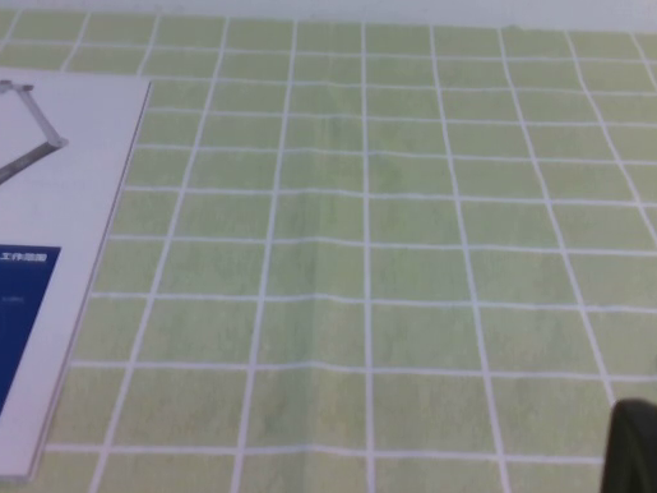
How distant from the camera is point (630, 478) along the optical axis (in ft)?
0.337

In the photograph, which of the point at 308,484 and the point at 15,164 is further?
the point at 15,164

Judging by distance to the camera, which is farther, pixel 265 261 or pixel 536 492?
pixel 265 261

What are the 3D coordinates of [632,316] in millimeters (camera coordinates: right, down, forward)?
(135, 31, 341)

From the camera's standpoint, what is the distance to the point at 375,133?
45.0 cm

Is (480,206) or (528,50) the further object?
(528,50)

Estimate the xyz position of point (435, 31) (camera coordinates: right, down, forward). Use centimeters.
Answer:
(7.6, -15.3, 55.1)

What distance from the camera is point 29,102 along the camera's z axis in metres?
0.458

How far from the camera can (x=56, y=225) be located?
14.75 inches

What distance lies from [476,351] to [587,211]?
0.400 ft

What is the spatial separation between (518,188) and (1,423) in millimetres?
270

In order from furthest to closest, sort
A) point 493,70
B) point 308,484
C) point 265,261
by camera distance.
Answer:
point 493,70 > point 265,261 > point 308,484

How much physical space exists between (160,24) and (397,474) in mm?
385

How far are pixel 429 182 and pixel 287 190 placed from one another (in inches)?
3.00

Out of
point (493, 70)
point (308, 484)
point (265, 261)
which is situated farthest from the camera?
point (493, 70)

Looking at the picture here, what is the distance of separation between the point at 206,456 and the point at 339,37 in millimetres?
343

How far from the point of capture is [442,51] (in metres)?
0.528

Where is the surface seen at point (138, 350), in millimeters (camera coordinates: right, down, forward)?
(-77, 42, 320)

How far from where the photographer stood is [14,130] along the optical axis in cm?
43.4

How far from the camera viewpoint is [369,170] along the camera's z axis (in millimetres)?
421

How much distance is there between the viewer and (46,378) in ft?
1.003

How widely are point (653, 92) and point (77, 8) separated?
0.399 m

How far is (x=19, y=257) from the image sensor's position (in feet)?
1.168
